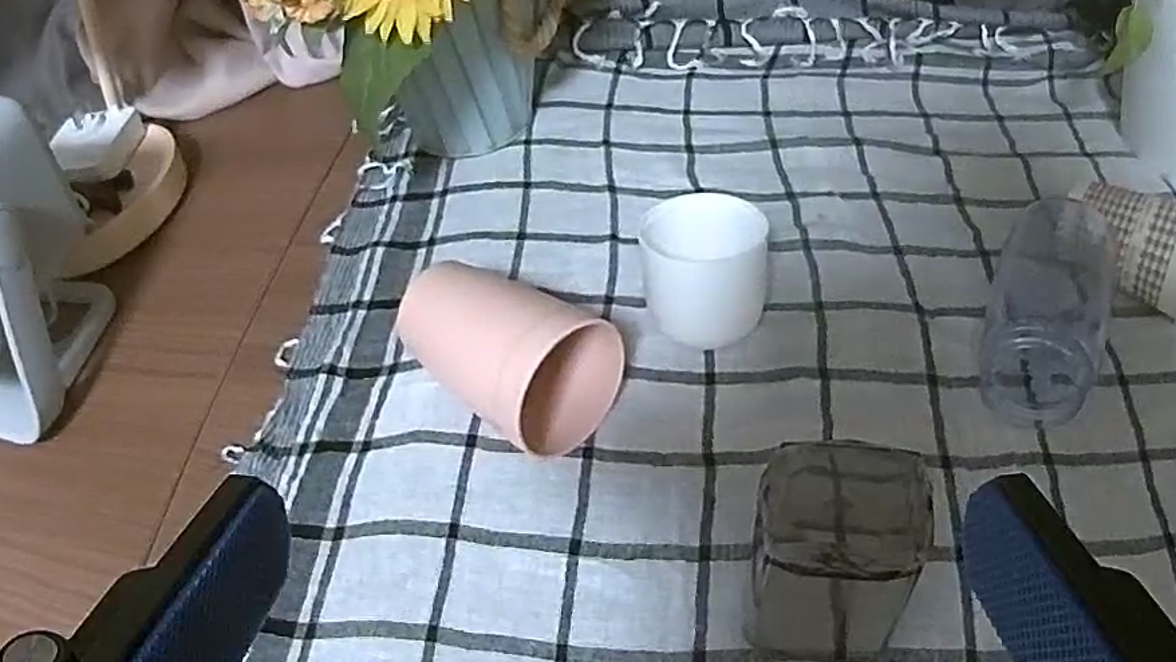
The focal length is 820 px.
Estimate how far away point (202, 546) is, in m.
0.09
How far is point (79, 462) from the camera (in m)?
0.41
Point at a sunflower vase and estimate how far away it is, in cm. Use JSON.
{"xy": [461, 77], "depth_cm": 54.3}
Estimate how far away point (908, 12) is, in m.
0.64
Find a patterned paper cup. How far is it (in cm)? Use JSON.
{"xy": [1149, 240], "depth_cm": 40.1}
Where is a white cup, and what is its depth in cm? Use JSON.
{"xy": [703, 268], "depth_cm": 39.9}
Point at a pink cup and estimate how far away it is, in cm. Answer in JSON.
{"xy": [515, 355], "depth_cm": 36.3}
